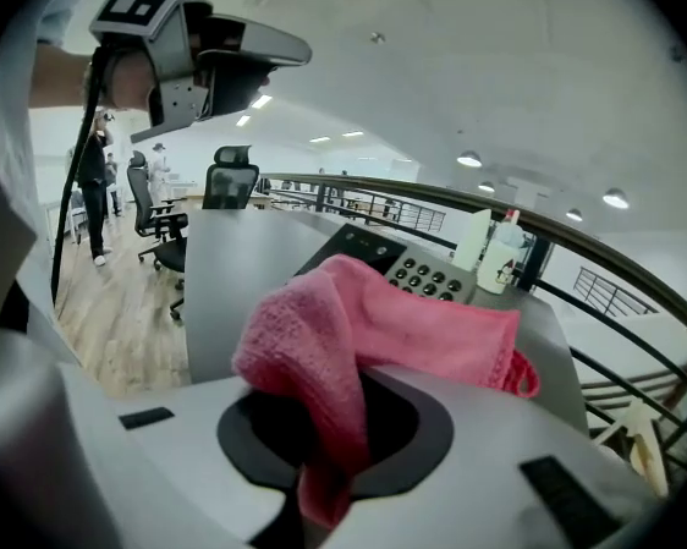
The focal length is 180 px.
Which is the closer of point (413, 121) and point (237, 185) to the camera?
point (237, 185)

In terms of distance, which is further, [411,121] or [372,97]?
[411,121]

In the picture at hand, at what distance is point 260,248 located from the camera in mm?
399

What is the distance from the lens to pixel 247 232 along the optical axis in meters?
0.485

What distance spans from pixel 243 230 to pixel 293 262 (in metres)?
0.261

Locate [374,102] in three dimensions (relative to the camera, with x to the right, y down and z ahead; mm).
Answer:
(559, -2983, 2451)

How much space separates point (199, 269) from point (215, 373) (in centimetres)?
21.3

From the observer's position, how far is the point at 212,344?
0.499ft

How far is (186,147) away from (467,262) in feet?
24.640

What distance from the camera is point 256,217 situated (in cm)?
68.8

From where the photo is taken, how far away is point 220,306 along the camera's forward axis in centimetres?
20.3

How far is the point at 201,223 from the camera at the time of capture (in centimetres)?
49.7

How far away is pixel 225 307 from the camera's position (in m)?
0.204

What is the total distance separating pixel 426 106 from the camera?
272.7 cm

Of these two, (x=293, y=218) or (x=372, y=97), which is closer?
(x=293, y=218)

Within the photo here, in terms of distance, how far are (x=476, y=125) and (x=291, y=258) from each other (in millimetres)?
5069

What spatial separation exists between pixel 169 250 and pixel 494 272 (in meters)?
1.685

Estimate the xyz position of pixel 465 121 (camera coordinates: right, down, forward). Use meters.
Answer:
(2.692, -3.304, 2.870)

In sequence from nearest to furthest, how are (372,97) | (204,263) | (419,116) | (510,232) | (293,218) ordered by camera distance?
(204,263)
(510,232)
(293,218)
(372,97)
(419,116)

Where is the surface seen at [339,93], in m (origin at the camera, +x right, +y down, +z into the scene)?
(-0.053, -2.835, 2.165)

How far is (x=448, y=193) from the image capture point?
69.9 cm

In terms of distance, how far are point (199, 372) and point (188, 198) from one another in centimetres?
173.0

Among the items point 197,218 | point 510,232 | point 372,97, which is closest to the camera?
point 510,232
